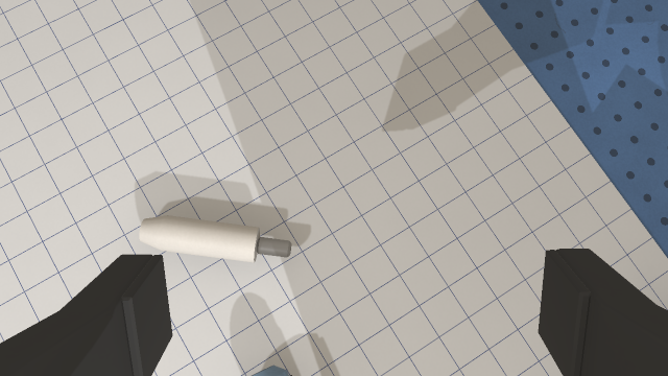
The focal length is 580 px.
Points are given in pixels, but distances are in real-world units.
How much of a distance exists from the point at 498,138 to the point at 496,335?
68 mm

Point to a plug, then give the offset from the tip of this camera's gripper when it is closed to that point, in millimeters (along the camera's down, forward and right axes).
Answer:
[210, 238], offset (-5, 66, -42)

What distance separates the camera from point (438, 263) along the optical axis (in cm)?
19.4

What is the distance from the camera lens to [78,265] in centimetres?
18.8

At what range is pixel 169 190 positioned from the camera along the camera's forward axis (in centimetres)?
19.6

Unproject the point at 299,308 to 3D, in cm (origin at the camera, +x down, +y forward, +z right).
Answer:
(3.9, 18.8, -1.1)

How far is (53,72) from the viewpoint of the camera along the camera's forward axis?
20.4cm

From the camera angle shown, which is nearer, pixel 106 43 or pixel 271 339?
pixel 271 339

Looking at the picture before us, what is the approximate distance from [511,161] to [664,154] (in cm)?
5.7

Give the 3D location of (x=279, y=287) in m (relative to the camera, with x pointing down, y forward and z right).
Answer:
(0.033, 0.190, -0.018)

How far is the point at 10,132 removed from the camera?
19.8 cm

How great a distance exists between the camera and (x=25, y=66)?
0.204 m

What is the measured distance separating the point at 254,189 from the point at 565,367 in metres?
0.121

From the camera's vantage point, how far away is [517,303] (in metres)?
0.192

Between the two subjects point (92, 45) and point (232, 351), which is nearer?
point (232, 351)

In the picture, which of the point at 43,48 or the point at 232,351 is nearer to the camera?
the point at 232,351

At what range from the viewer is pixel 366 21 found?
0.214 metres
